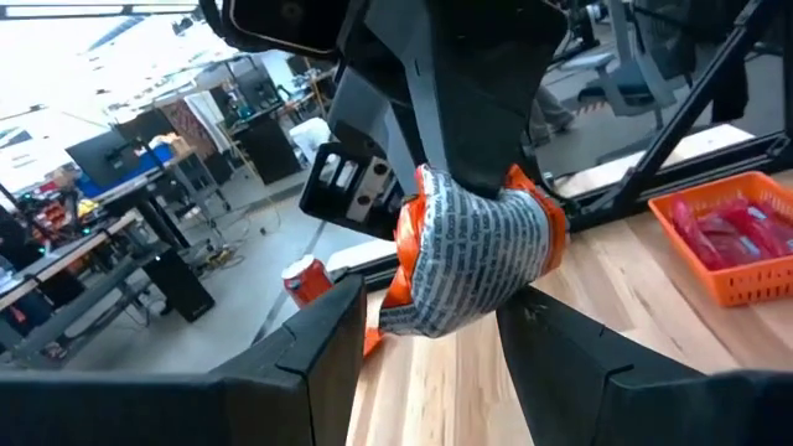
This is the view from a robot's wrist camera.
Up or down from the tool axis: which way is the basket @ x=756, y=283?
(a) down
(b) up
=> (a) down
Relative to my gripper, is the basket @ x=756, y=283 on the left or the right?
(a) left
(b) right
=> (b) right
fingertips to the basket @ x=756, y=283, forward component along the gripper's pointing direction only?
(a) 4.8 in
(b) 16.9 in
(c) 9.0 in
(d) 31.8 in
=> (c) 9.0 in
